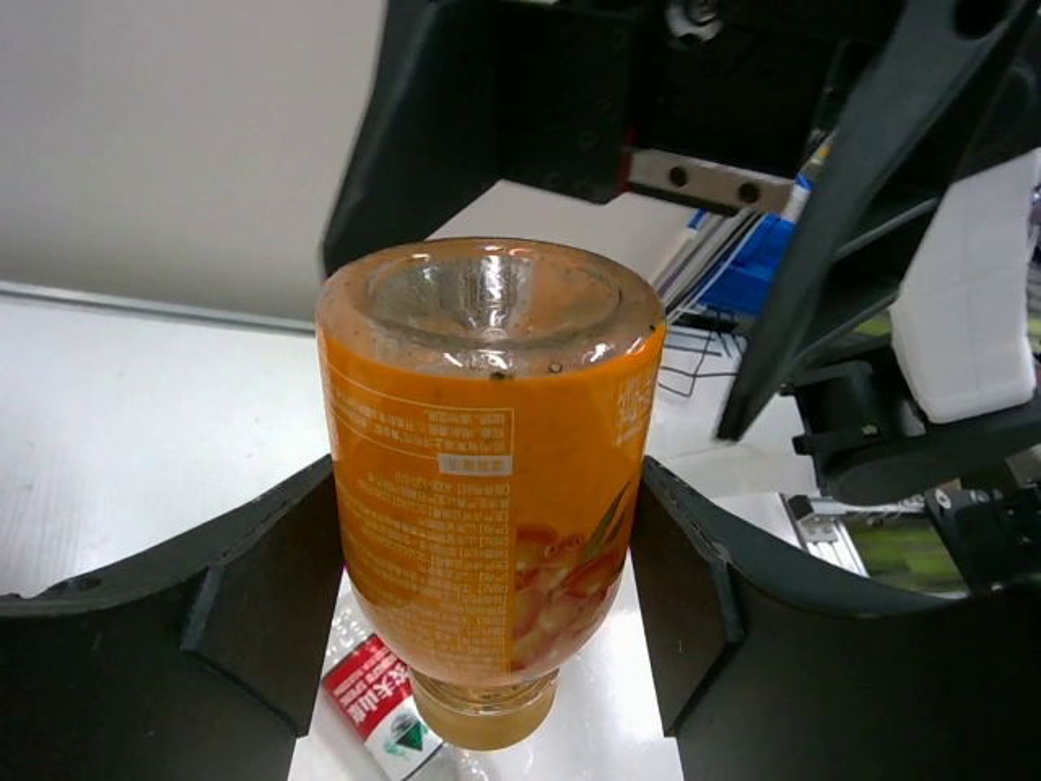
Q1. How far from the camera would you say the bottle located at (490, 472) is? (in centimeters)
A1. 10 centimeters.

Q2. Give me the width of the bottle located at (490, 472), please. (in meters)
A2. 0.06 meters.

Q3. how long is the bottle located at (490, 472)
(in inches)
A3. 5 inches.

